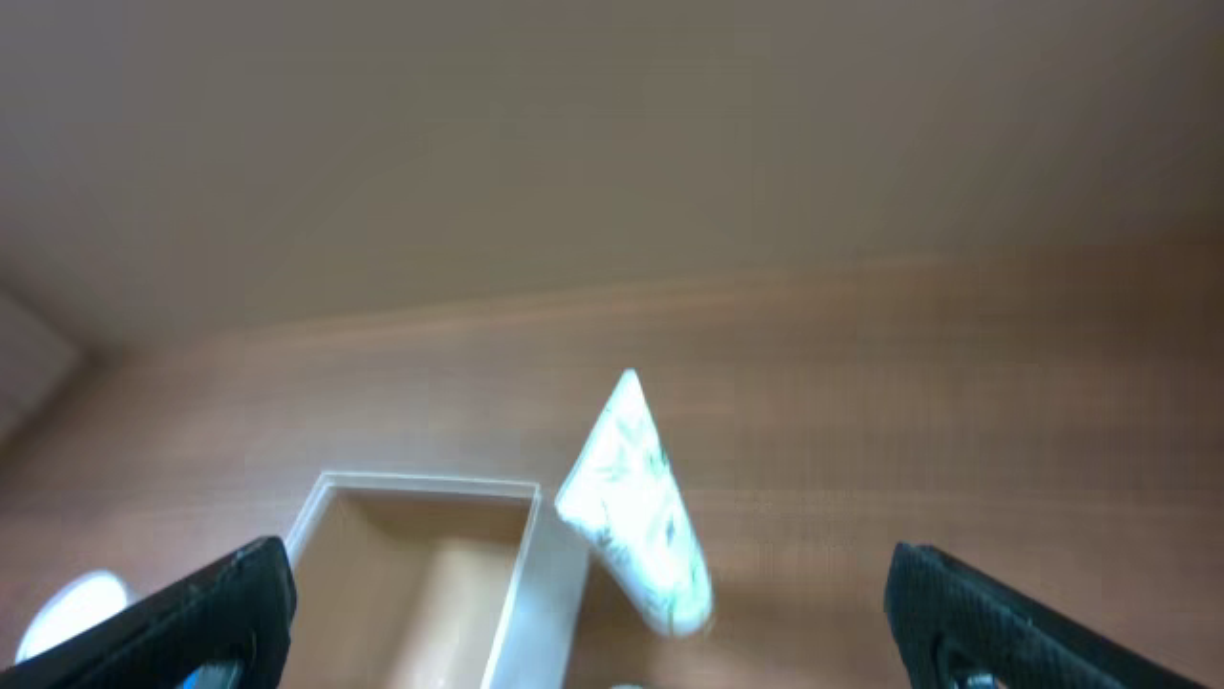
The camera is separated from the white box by five hundred ten millimetres.
